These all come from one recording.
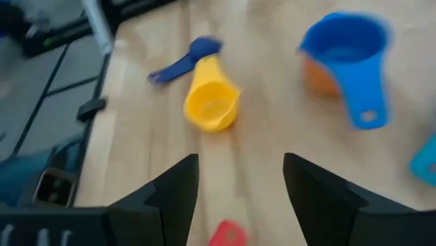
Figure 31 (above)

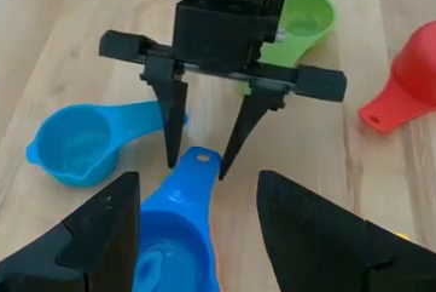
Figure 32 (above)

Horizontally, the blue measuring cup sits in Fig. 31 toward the right.
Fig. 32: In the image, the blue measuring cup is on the left.
